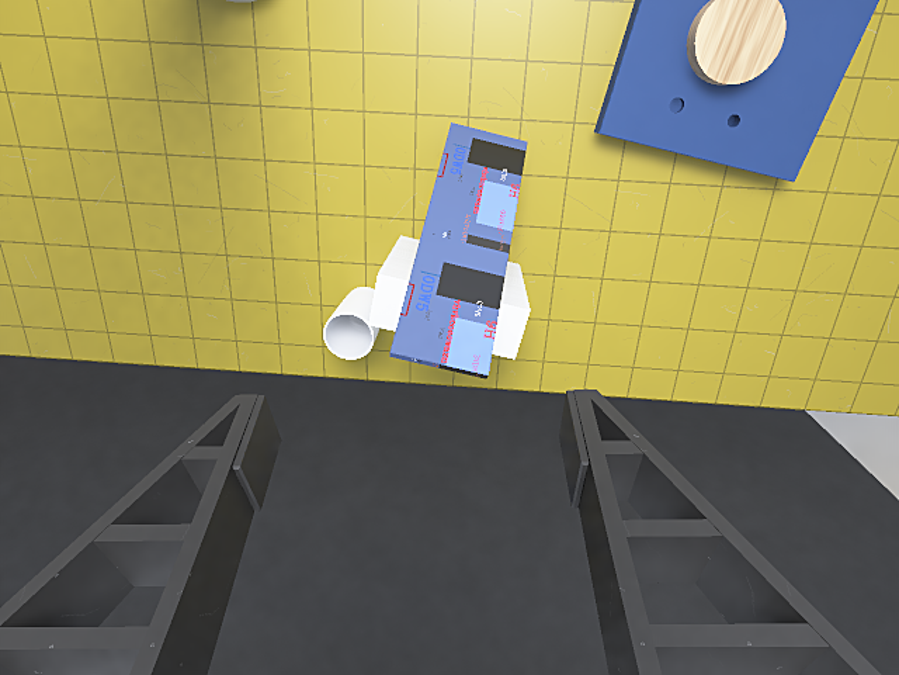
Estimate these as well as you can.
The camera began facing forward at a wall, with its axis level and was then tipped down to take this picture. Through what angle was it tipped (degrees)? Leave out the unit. 67
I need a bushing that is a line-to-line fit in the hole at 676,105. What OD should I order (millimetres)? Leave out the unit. 8
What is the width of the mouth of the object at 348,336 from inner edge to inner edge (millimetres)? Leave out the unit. 30
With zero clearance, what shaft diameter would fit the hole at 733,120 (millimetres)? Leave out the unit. 7
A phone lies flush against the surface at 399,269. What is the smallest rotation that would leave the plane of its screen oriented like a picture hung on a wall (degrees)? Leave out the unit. 0
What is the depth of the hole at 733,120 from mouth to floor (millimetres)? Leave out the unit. 8
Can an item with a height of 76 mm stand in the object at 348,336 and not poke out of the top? No.
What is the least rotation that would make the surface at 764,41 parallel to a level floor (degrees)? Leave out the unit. 0
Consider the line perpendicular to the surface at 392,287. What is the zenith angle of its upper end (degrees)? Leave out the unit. 0
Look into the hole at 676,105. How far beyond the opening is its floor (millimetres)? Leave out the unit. 4
